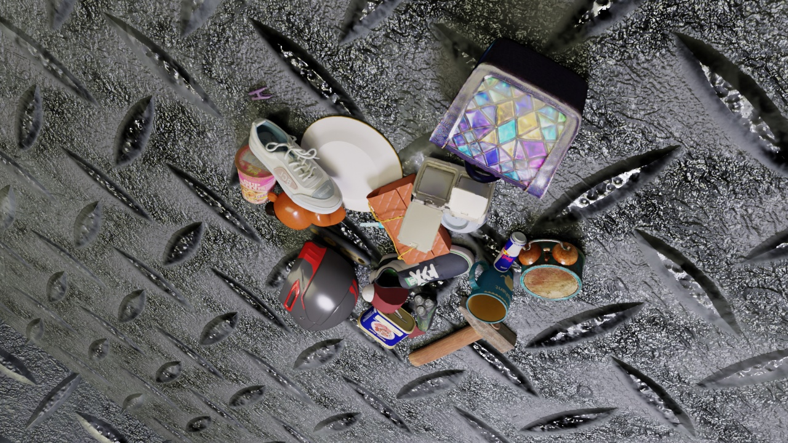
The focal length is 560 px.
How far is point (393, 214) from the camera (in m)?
1.110
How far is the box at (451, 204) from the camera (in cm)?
97.9
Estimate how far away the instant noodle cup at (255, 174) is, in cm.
122.0
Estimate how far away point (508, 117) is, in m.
0.843
